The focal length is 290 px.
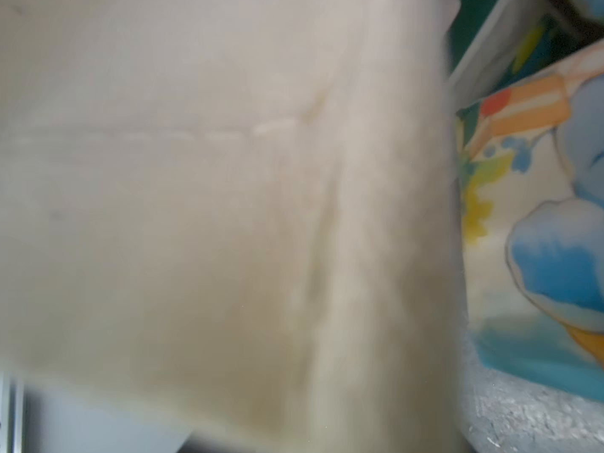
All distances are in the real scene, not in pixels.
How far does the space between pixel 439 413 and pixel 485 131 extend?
81mm

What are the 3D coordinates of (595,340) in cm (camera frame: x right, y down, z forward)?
(7.2, 2.6, 6.3)

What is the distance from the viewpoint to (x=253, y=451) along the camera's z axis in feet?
0.273

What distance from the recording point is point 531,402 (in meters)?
0.125

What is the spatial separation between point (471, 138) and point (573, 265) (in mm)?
46

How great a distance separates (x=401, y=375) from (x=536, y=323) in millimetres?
40

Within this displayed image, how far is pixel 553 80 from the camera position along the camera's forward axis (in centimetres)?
7.1

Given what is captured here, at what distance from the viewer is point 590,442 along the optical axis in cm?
10.6

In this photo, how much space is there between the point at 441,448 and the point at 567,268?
5.2 centimetres

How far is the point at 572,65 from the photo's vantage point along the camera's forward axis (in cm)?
6.8

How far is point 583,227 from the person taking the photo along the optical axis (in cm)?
6.4

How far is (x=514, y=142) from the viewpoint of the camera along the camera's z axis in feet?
0.259

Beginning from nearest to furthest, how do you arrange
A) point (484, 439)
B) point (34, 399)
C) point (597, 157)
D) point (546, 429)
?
1. point (597, 157)
2. point (546, 429)
3. point (484, 439)
4. point (34, 399)

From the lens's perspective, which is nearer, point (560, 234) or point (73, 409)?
point (560, 234)

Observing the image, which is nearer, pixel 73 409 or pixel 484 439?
pixel 484 439

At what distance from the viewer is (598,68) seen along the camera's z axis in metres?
0.063

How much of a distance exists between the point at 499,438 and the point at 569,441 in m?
0.033

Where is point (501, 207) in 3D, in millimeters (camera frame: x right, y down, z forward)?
(61, -5, 82)

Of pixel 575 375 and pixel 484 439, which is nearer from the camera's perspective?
pixel 575 375

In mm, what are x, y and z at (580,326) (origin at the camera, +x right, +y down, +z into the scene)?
(70, 24, 65)

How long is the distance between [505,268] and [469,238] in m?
0.014

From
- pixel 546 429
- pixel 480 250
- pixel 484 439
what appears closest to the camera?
pixel 480 250

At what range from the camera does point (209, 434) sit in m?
0.092
